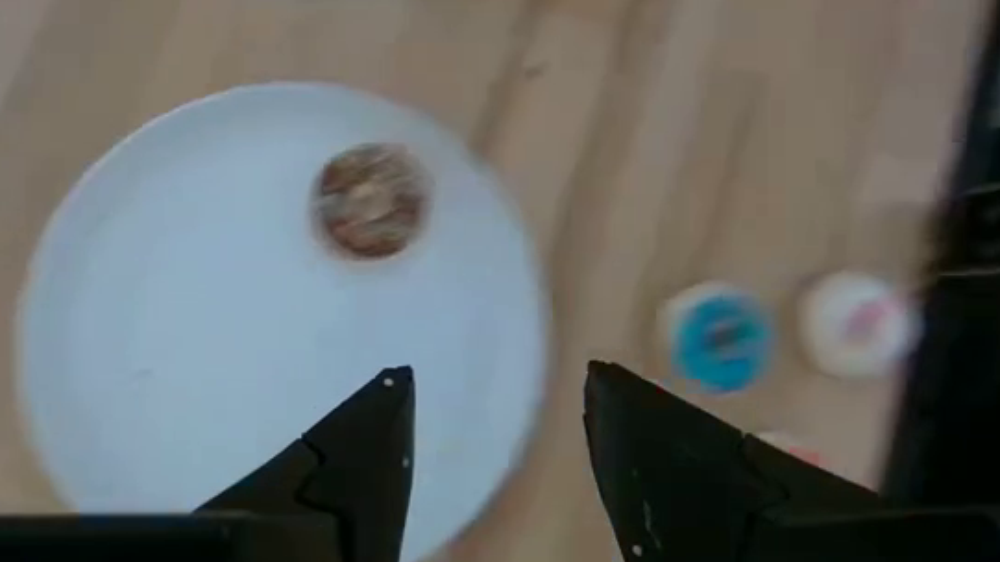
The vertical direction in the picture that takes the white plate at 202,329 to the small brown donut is up.
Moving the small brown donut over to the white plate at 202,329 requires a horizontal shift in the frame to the left.
